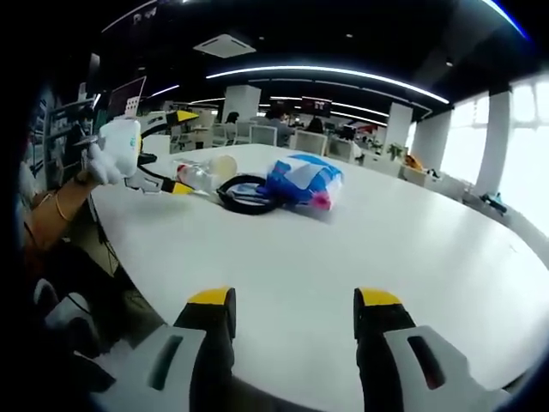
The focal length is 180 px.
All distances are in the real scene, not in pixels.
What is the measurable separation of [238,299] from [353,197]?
41.2 cm

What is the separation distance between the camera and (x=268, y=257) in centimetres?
21.3

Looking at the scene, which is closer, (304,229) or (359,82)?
(304,229)

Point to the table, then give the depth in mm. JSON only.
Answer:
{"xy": [412, 249], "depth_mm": 272}

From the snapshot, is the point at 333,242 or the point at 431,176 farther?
the point at 431,176

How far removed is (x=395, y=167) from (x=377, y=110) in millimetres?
2734

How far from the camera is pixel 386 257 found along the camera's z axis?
0.793 feet

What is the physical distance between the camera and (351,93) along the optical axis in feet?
14.284

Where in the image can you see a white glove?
(113,148)

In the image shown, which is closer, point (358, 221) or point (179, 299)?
point (179, 299)

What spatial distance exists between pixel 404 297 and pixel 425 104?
19.346ft

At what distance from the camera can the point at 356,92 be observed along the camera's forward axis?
4286mm

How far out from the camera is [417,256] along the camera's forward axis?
0.830ft

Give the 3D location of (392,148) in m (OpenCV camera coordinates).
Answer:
(2.189, -1.289, 3.205)

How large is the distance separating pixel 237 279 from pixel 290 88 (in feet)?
19.179

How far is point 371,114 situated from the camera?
449.9 centimetres

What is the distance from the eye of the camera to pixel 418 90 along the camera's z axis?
2918 millimetres

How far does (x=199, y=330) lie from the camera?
0.061m

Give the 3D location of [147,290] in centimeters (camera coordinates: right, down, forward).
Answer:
(-14.1, 8.0, 12.6)
